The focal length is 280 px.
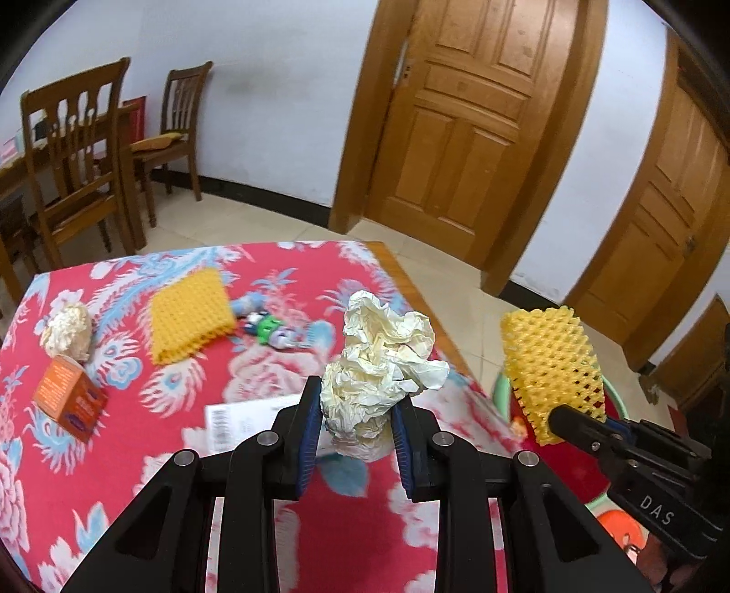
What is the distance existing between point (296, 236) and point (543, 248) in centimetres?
124.0

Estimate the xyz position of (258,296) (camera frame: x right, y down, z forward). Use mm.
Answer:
(-95, -14, 255)

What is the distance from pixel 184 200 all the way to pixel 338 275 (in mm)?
1755

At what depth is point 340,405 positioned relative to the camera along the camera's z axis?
0.315ft

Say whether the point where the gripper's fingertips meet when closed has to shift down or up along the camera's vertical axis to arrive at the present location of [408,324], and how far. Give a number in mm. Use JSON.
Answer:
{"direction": "up", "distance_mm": 29}

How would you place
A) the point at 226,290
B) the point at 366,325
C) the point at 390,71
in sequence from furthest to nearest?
the point at 390,71, the point at 226,290, the point at 366,325

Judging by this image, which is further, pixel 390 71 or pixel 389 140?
pixel 389 140

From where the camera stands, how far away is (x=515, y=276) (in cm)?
127.0

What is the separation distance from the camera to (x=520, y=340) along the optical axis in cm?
14.1

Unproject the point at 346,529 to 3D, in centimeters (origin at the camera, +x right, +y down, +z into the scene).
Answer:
(-0.8, 14.3, 14.5)

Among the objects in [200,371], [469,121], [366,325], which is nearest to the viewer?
[366,325]

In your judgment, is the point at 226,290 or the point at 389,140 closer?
the point at 226,290

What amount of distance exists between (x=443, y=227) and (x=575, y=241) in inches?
29.06

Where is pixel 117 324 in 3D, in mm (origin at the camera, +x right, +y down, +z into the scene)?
(-245, 12, 208)

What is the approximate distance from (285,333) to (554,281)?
4.749ft

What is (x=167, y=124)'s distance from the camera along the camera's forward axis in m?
1.189

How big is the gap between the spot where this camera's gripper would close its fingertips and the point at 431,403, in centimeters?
12.6

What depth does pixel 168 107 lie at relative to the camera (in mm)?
1117

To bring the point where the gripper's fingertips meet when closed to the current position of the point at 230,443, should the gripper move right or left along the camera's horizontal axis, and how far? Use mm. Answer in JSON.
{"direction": "left", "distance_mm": 82}

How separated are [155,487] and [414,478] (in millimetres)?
68

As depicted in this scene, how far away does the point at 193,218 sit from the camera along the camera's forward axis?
4.449 feet

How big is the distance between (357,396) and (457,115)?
1.498 metres

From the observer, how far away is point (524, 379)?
13.8cm

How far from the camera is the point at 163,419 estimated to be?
165 millimetres

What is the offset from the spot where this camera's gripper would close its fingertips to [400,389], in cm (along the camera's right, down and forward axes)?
(1.6, -0.5, -2.7)

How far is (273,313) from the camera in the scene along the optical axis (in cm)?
26.7

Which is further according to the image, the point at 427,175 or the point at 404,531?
the point at 427,175
